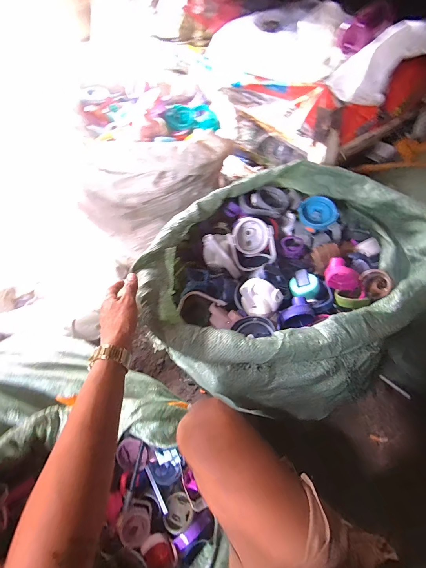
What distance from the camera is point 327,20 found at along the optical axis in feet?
2.525

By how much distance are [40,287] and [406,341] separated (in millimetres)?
1221

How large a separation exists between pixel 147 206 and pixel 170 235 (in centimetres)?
30.2

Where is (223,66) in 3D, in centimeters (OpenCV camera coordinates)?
(3.8, -76.5, 96.5)

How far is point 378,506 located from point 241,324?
26.68 inches

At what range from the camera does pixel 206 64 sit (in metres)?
1.020

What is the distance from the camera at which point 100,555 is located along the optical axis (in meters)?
0.650

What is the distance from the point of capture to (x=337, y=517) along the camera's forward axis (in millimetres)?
474

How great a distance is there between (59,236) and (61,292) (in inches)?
11.80

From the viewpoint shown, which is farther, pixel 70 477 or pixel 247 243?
pixel 247 243

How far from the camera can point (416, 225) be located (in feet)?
2.071

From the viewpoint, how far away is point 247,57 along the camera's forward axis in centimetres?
93.0

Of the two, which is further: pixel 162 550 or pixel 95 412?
pixel 162 550

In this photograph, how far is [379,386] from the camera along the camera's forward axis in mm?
872

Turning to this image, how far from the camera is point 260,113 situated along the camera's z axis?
91.3cm

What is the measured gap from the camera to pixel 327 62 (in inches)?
30.09

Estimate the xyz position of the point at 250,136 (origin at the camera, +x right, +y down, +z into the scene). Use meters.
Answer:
(0.149, -0.581, 1.079)

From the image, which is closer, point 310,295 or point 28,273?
point 310,295

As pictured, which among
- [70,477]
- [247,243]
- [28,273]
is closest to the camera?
[70,477]

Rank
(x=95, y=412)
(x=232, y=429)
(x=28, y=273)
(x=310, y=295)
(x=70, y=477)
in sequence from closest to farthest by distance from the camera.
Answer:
(x=70, y=477) < (x=95, y=412) < (x=232, y=429) < (x=310, y=295) < (x=28, y=273)

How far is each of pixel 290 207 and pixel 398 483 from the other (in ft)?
2.726

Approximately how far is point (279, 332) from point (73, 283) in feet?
2.807

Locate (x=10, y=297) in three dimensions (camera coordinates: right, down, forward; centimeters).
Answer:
(-74.0, 4.8, 100.2)
